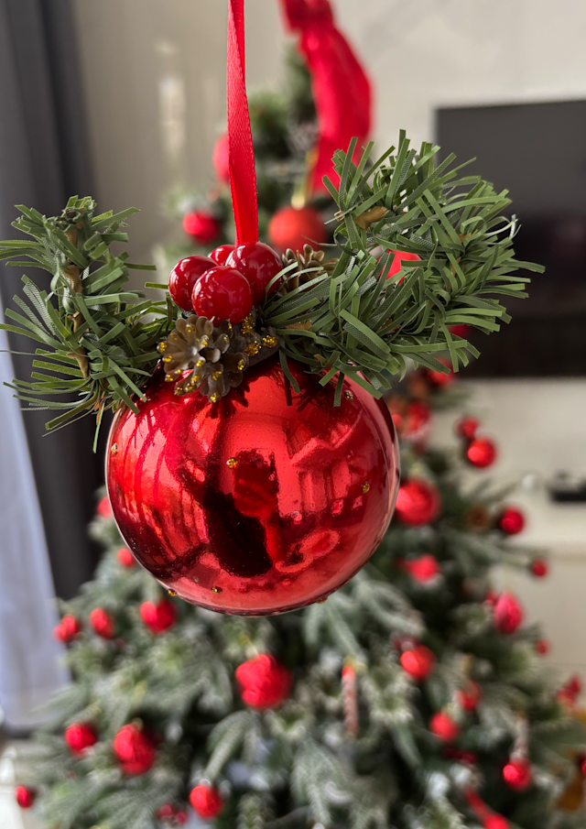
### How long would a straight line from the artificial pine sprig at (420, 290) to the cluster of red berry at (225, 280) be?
50 millimetres

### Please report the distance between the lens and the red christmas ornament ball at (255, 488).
212 millimetres

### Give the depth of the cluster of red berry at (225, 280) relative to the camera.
203 millimetres

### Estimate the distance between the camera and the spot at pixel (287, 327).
216 millimetres

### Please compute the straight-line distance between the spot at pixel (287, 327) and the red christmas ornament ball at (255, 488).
44 millimetres

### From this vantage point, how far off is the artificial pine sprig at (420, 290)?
207 millimetres

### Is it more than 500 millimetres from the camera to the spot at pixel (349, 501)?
Nope

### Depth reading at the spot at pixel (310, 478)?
215 millimetres

